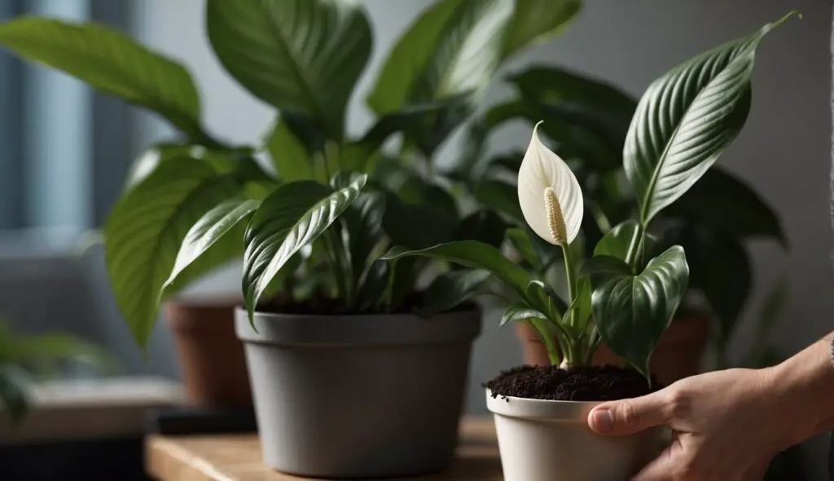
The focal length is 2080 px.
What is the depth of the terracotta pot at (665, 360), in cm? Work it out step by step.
Edges: (522, 354), (706, 345)
True size: about 15.0 cm
Apparent size = sqrt((706 - 522)^2 + (354 - 345)^2) = 184 px
Depth = focal length * true size / apparent size = 2080 * 15.0 / 184 = 169.6 cm
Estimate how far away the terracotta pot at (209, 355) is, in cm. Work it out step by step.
Edges: (199, 304), (221, 407)
True size: about 10.5 cm
Apparent size = sqrt((221 - 199)^2 + (407 - 304)^2) = 105 px
Depth = focal length * true size / apparent size = 2080 * 10.5 / 105 = 208.0 cm
